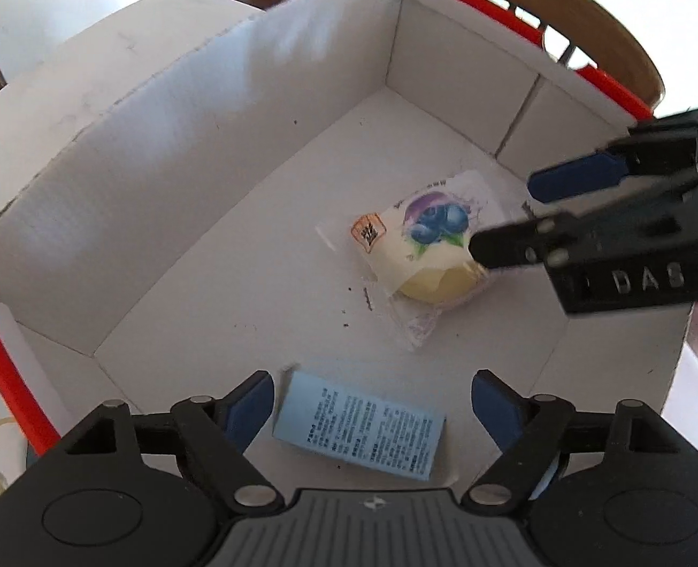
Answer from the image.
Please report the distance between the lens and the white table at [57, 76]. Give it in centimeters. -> The image puts the white table at [57, 76] at a depth of 28.5 cm.
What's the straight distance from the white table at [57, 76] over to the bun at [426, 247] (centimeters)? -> As the crow flies, the white table at [57, 76] to the bun at [426, 247] is 39.5 cm.
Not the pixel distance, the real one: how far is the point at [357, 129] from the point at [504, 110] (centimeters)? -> A straight line from the point at [357, 129] to the point at [504, 110] would be 10.1 cm long.
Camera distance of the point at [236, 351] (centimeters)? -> The estimated depth of the point at [236, 351] from the camera is 20.5 cm.
